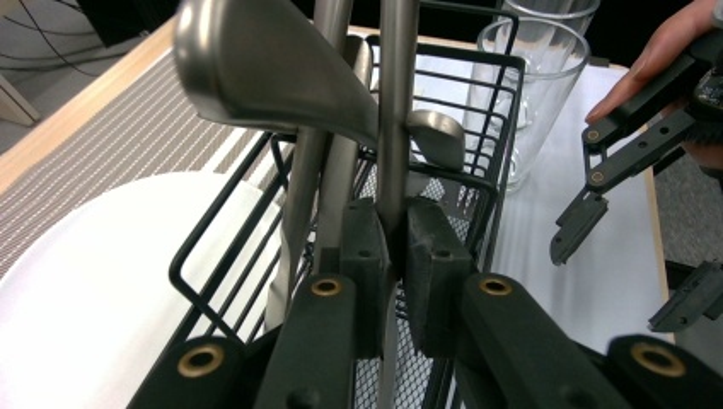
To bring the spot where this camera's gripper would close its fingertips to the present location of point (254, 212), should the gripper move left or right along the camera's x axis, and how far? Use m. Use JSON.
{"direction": "left", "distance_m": 0.044}

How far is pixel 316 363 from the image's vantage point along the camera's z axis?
2.06 inches

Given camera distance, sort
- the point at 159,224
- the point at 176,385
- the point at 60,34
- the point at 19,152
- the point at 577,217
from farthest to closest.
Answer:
the point at 60,34 → the point at 19,152 → the point at 159,224 → the point at 577,217 → the point at 176,385

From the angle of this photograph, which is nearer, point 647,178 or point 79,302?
point 79,302

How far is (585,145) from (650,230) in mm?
132

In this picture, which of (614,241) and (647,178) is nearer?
(614,241)

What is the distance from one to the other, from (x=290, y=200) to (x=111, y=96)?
42.4 cm

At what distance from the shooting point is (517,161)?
10.22 inches

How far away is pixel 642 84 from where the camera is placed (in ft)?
0.569

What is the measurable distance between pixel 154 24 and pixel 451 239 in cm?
163.7

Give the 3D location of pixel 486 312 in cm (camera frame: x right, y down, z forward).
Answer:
(2.2, 1.8, 6.3)

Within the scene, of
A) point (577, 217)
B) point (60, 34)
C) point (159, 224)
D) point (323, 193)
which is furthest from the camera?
point (60, 34)

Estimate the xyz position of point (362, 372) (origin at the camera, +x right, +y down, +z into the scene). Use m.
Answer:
(0.001, 0.095, 0.210)

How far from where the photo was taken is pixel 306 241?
10.7 centimetres

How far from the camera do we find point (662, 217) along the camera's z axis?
1.040 m

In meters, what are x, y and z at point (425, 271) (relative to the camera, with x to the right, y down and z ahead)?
(0.014, 0.014, 0.079)

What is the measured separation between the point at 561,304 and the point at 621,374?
20.8cm

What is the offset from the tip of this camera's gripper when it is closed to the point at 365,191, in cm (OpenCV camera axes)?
(-0.6, -1.8, 17.0)

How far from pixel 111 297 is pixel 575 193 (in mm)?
344

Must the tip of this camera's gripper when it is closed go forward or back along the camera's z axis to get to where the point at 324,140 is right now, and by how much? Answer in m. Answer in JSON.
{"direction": "back", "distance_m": 0.022}

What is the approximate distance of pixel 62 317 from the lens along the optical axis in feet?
0.781

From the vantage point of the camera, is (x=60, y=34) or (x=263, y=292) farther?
(x=60, y=34)

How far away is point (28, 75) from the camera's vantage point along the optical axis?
1580mm

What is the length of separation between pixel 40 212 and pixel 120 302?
0.432 ft

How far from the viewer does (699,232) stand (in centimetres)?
100.4

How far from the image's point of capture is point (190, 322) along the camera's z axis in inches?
3.60

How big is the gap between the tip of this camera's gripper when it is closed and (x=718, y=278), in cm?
14.3
